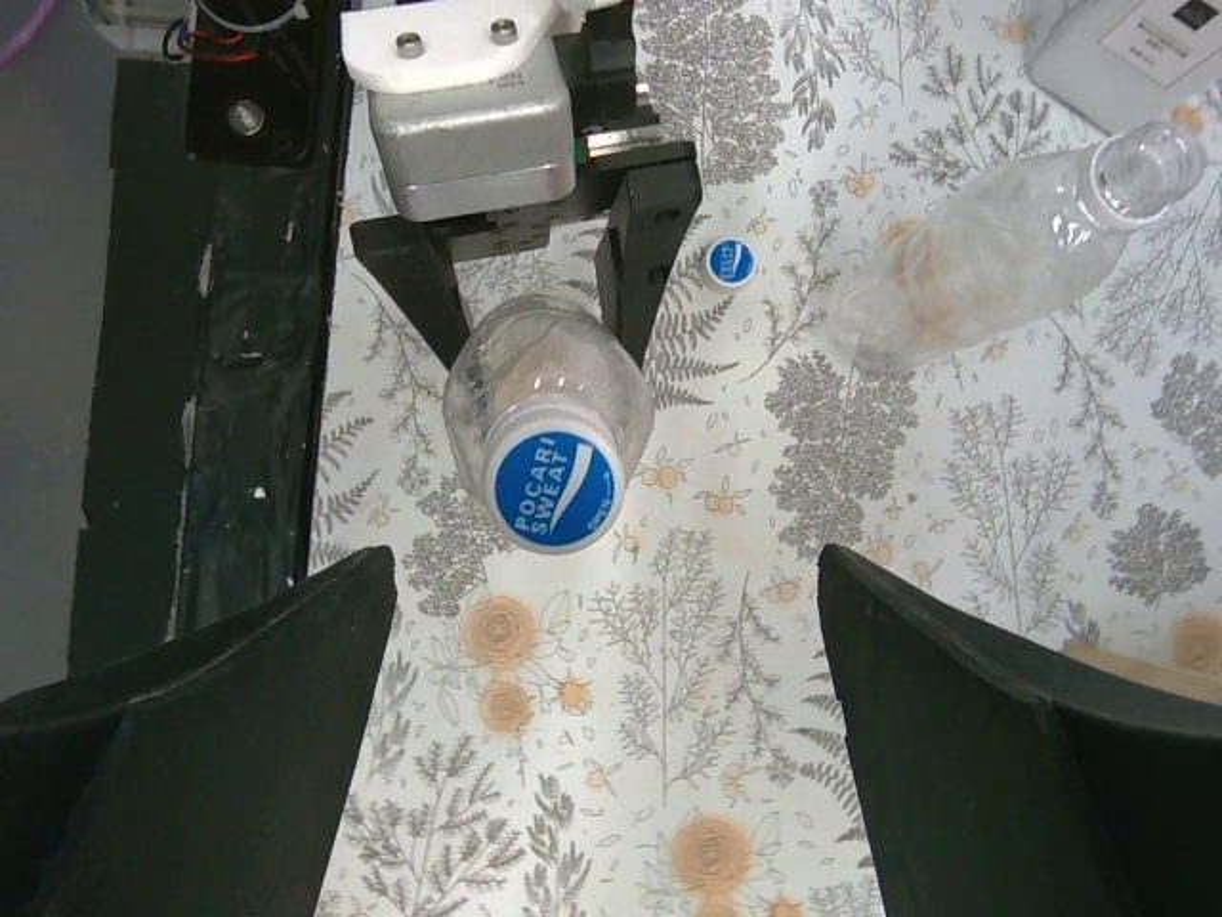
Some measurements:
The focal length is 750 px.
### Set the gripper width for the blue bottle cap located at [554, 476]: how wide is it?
28 mm

